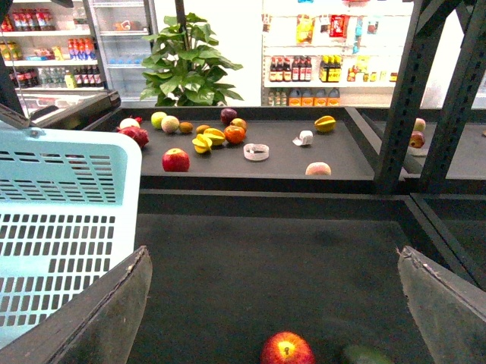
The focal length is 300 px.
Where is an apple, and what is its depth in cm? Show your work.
Position in the image: (176, 161)
Opposite edges: (162, 160), (189, 160)
Apparent size = 189 - 162 = 27 px
True size ≈ 9.1 cm
Depth = focal length × true size / apparent size = 300 × 9.1 / 27 = 101.1 cm
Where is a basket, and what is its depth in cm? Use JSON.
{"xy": [70, 182], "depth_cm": 43.6}
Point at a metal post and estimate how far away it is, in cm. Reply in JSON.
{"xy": [469, 70], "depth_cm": 65.6}
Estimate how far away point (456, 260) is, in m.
0.604
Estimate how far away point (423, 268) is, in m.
0.086
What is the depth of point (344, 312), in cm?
56.5
